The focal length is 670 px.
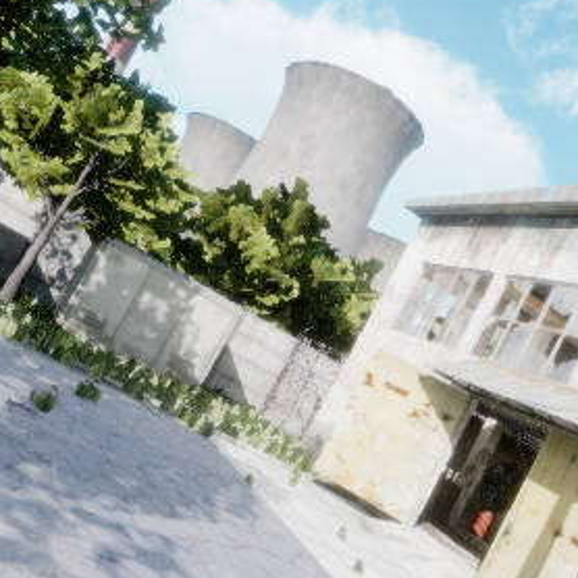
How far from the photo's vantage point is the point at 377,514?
63.3 feet

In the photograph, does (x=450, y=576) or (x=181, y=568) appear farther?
(x=450, y=576)

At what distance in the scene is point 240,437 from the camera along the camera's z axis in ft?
65.8

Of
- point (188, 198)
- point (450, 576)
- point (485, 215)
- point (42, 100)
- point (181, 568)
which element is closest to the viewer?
point (181, 568)

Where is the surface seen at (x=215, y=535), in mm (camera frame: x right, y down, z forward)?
(-1109, 3557, 9581)

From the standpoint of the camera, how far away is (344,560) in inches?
490

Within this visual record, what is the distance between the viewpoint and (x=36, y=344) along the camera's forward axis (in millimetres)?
15800

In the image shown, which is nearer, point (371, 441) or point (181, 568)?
point (181, 568)

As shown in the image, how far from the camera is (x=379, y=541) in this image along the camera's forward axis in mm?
16108

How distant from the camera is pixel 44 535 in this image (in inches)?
255

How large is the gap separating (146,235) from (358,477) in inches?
409

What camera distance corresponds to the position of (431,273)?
2521cm

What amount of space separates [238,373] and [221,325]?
16.7 feet

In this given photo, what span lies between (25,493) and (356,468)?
41.5ft

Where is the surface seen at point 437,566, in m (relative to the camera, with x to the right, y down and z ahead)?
(3.35, 6.40, 15.77)

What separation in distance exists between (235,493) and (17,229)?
49.7ft

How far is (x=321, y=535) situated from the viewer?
13.4m

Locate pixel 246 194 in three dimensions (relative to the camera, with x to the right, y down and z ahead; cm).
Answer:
(-207, -431, 3008)

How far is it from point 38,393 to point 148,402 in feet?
17.2

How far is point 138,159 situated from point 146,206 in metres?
1.53

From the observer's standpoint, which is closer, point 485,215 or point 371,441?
point 371,441

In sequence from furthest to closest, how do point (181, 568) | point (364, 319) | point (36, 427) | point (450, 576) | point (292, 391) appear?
point (364, 319) → point (292, 391) → point (450, 576) → point (36, 427) → point (181, 568)

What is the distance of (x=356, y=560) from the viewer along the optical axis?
13017mm
